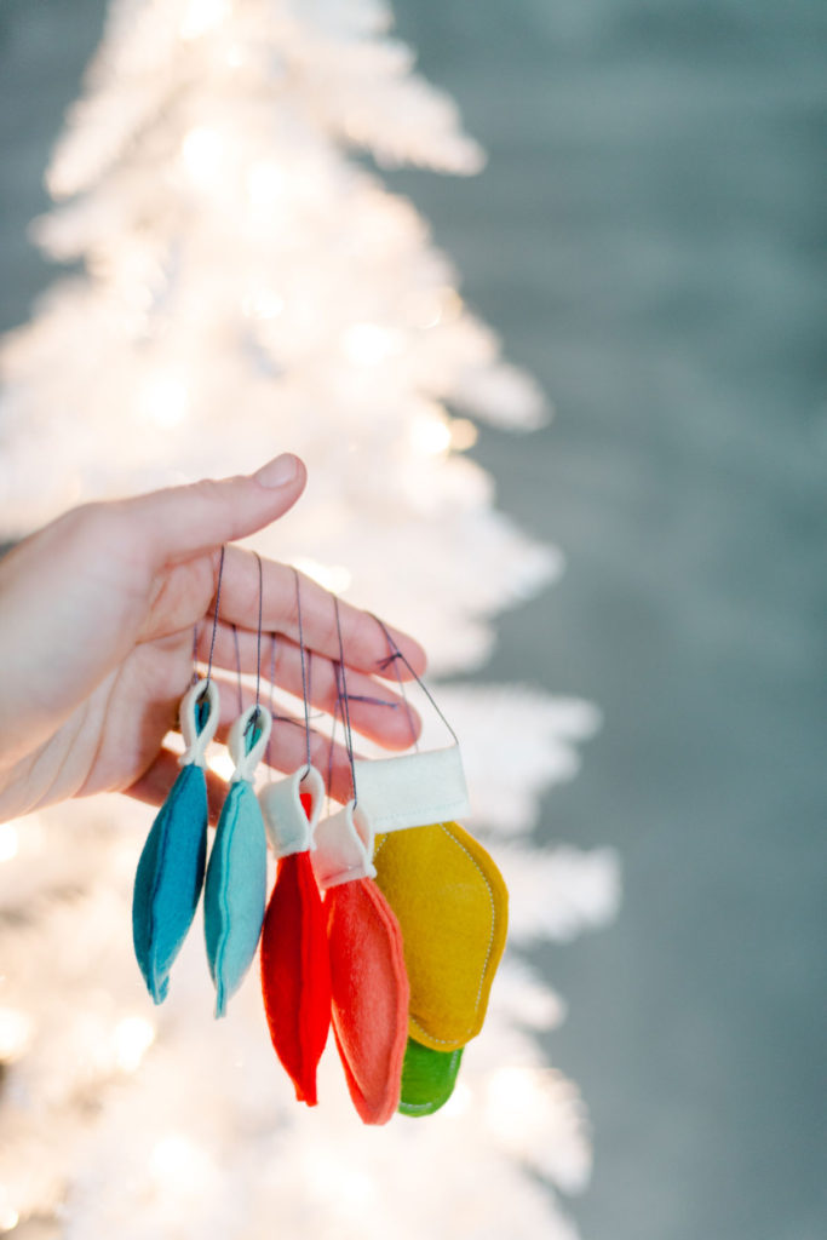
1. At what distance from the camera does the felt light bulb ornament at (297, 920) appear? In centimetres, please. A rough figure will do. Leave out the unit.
24
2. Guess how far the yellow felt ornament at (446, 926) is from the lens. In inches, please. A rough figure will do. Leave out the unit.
10
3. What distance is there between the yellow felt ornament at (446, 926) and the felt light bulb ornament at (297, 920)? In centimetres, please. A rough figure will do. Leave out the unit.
4
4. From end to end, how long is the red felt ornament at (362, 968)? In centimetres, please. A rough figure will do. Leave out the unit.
8
